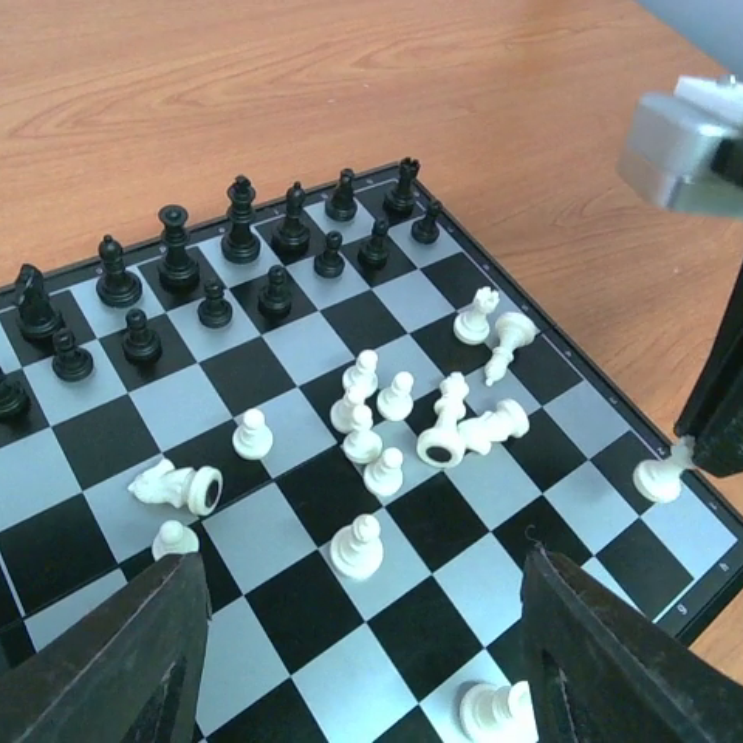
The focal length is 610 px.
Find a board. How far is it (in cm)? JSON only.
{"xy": [316, 657], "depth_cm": 20.7}
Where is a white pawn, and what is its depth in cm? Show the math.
Location: (471, 328)
Edge pixels: (463, 343), (490, 289)
Size in pixels = √((490 - 463)² + (343 - 289)²) = 60 px
Actual size ≈ 2.9 cm
Depth = focal length · actual size / size in pixels = 610 · 2.9 / 60 = 29.5 cm
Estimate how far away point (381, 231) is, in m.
0.300
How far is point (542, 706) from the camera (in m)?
0.084
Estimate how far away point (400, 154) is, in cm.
39.9
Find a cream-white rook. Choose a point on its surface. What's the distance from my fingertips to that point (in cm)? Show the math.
Where the fingertips would meet: at (365, 592), depth ≈ 9.5 cm
Cream-white rook: at (516, 332), depth ≈ 28.9 cm
Ahead = object depth - fingertip depth = 28.9 - 9.5 = 19.4 cm
Right of the fingertips ≈ 7.3 cm
Down from the fingertips ≈ -5.5 cm
Straight-line distance = √(ahead² + right² + down²) = √(19.4² + 7.3² + (-5.5)²) = 21.4 cm
